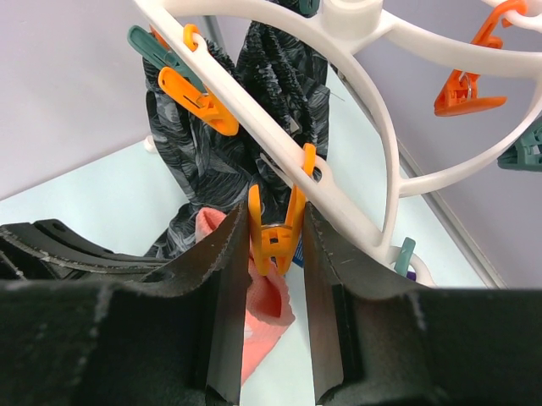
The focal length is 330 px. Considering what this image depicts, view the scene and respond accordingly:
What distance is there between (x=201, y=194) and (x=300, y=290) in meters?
0.247

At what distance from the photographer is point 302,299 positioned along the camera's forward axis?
1.654 ft

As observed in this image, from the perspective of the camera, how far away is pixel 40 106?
0.494 m

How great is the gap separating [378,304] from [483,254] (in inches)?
22.38

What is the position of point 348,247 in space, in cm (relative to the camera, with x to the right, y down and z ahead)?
(2.2, 1.2, 9.7)

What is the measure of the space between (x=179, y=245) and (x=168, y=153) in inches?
9.70

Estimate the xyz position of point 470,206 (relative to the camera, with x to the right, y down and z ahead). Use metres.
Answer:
(0.298, 0.003, 0.500)

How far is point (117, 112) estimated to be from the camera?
0.566 meters

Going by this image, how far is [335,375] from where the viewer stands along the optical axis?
71 millimetres

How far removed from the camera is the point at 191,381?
62mm

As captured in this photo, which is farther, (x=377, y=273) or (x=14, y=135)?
(x=14, y=135)

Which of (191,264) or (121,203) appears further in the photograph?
(121,203)

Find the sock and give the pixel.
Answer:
(264,303)

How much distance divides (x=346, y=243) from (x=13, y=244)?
0.516ft

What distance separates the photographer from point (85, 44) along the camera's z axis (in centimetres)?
44.8

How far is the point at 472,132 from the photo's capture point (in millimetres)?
428

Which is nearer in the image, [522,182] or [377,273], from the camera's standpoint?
[377,273]

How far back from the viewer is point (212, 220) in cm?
19.5
